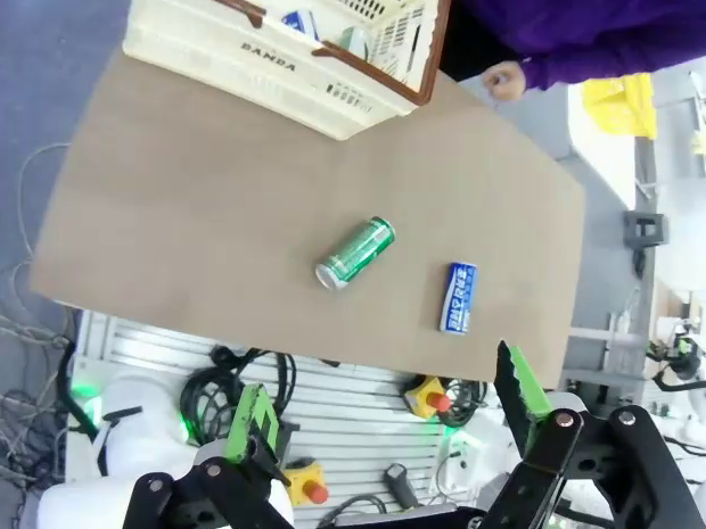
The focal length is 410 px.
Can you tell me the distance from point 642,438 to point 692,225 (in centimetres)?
438.7

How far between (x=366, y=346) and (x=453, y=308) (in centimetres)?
18.1

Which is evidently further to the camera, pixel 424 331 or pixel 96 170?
pixel 424 331

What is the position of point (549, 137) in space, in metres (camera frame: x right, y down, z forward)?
(1.377, -0.901, 2.584)

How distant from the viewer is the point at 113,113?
1.512ft

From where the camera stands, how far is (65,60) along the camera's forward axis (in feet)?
3.524

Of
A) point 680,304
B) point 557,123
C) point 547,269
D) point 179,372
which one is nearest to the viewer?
point 179,372

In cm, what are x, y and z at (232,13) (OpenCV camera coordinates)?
(-12.6, -26.3, 36.3)

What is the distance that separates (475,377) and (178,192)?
26.63 inches

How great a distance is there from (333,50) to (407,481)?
88.7cm

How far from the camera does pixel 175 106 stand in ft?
1.671

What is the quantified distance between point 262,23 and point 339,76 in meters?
0.119

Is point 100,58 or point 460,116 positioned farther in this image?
point 100,58

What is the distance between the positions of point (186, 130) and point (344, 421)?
0.630 meters

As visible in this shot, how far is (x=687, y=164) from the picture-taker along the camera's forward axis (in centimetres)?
303.7

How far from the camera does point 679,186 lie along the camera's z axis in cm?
316.1

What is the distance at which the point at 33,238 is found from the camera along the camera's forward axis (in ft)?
3.455

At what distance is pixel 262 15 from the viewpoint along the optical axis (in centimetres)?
36.7

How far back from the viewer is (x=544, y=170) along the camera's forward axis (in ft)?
3.164

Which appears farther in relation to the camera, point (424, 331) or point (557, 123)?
point (557, 123)

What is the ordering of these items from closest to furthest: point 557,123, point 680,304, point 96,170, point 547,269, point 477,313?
point 96,170, point 477,313, point 547,269, point 680,304, point 557,123

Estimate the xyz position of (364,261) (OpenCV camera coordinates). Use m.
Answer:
(0.018, -0.005, 0.622)

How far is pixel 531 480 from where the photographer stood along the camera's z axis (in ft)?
0.240
